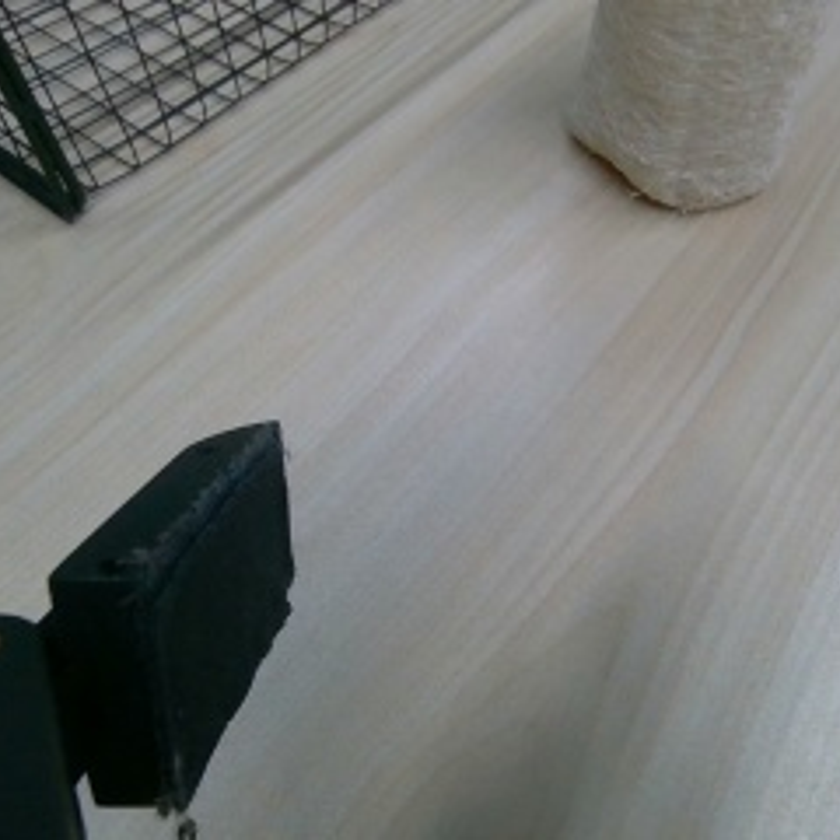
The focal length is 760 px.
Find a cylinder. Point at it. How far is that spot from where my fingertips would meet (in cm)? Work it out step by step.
Where the fingertips would meet: at (569, 471), depth: about 11.4 cm
Cylinder: at (691, 89), depth: about 18.5 cm
Forward = object depth - fingertip depth = 18.5 - 11.4 = 7.1 cm
Right of the fingertips: about 3.6 cm
Down from the fingertips: about -8.9 cm
Distance = sqrt(forward^2 + right^2 + down^2) = sqrt(7.1^2 + 3.6^2 + (-8.9)^2) = 11.9 cm
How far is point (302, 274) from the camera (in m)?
0.202
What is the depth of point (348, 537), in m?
0.166
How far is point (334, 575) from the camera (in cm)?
16.1
